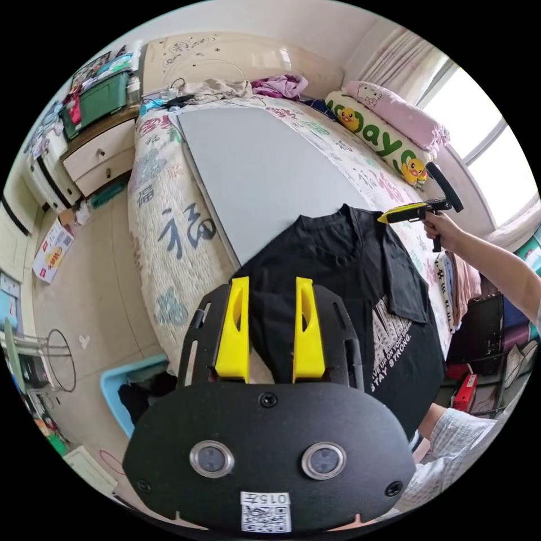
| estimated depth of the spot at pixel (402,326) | 0.323 m |
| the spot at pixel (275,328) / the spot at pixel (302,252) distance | 0.152 m |
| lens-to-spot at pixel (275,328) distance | 0.246 m |
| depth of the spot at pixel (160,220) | 0.281 m |
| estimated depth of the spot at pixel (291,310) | 0.258 m |
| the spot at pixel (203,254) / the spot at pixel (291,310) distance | 0.191 m |
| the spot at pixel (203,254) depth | 0.283 m |
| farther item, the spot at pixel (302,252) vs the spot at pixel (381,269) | the spot at pixel (381,269) |
